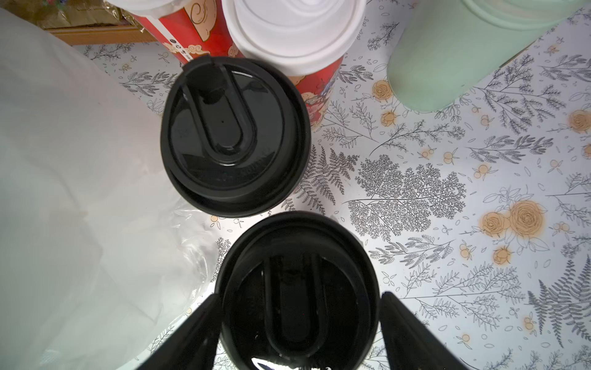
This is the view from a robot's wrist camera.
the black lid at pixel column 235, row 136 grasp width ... 8.1 cm.
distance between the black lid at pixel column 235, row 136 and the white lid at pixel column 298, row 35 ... 6.5 cm.
